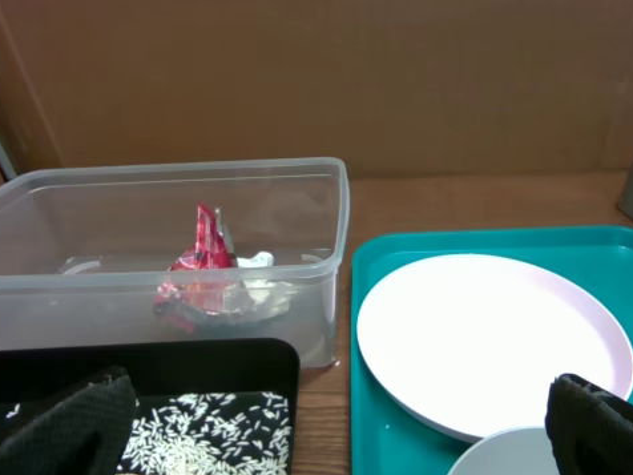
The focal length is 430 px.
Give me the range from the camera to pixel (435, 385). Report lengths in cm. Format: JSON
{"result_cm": 28.5}

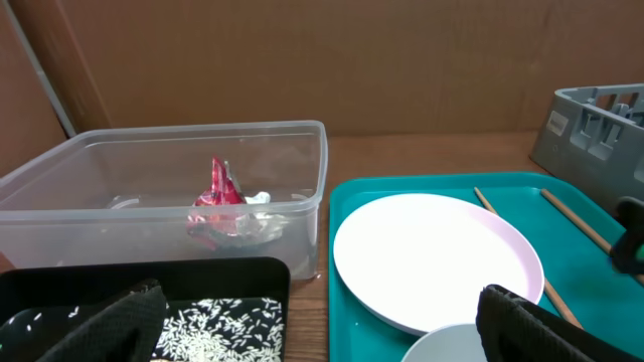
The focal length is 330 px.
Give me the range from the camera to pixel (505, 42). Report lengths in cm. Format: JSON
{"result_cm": 52.1}

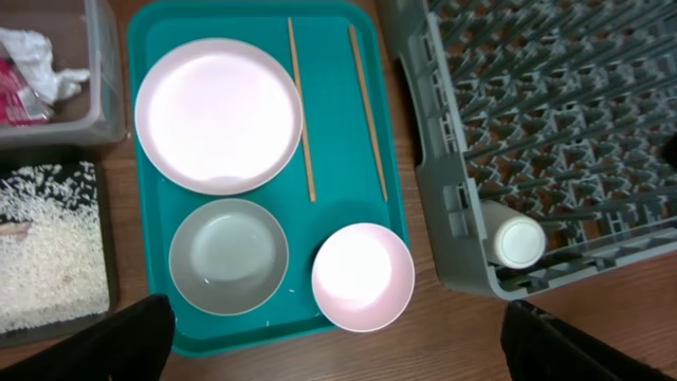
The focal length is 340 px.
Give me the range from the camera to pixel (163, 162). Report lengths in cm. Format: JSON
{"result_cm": 38.1}

